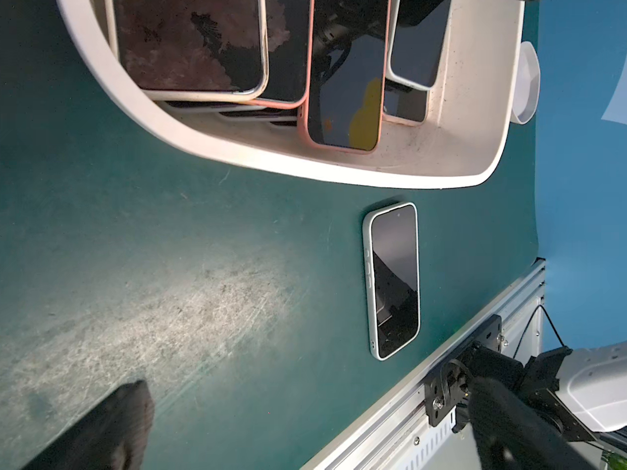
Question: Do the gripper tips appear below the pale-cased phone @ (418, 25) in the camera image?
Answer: Yes.

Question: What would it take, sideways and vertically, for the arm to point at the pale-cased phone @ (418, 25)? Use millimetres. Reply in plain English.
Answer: The horizontal and vertical correction to target the pale-cased phone @ (418, 25) is 92 mm to the right and 82 mm up.

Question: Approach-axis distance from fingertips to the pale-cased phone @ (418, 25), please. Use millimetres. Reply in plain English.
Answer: The axial distance from the jaws to the pale-cased phone @ (418, 25) is 256 mm.

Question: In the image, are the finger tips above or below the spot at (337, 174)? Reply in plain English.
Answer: In the image, the finger tips are below the spot at (337, 174).

